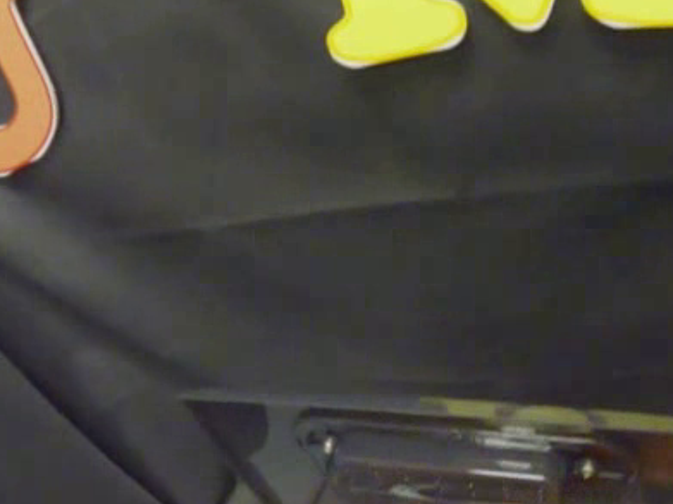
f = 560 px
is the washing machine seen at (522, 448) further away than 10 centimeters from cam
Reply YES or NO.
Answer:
YES
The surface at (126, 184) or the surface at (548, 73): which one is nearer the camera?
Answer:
the surface at (548, 73)
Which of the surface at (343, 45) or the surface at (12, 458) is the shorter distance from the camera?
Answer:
the surface at (343, 45)
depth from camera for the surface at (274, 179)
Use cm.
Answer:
59.7 centimeters
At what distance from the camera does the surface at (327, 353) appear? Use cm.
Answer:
77.7 centimeters
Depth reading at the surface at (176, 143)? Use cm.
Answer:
60.2 centimeters
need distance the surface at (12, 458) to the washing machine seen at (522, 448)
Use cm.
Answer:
98.8 centimeters
